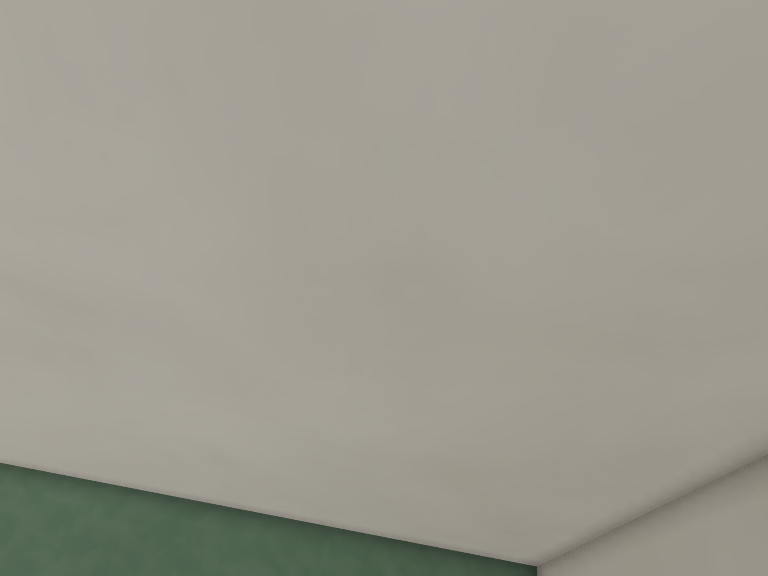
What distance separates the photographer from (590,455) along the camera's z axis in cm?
62.4

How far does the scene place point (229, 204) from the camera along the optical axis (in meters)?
0.38

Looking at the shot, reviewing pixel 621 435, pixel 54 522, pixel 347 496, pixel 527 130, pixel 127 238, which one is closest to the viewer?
pixel 527 130

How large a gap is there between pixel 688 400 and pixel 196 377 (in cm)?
53.8

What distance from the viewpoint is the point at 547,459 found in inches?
25.59

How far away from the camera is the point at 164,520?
1.00 meters

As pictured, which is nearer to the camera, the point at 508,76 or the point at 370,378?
the point at 508,76

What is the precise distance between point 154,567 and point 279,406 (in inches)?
22.56

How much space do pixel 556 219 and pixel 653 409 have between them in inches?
11.45

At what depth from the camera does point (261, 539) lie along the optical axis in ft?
3.31

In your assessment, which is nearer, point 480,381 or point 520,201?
point 520,201

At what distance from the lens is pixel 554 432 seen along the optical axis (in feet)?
1.94

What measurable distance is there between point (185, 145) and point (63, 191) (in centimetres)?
12.8

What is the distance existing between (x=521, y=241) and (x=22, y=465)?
1116mm

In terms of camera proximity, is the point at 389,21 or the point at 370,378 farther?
the point at 370,378

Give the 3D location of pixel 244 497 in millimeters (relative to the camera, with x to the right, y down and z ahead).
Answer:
(-267, 401, 970)

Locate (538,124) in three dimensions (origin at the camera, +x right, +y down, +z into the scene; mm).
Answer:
(91, -96, 297)

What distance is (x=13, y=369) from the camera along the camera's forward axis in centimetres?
66.5

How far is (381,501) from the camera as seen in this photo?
0.87 metres

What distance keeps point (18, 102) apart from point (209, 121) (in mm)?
132

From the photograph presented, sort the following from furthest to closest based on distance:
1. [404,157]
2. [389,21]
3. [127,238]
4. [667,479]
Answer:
[667,479], [127,238], [404,157], [389,21]

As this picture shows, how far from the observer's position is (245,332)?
517 mm

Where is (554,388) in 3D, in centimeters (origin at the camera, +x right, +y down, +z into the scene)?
(17.4, 10.3, 51.7)
